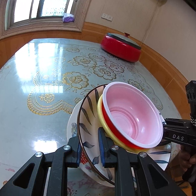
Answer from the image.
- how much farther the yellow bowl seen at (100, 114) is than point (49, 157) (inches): 2.0
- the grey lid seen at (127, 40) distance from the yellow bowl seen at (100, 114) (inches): 24.5
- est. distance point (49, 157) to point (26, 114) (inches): 6.4
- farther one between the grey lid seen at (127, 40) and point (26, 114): grey lid seen at (127, 40)
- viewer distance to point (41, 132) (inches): 6.1
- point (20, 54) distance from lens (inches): 13.1
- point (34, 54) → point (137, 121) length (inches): 20.2
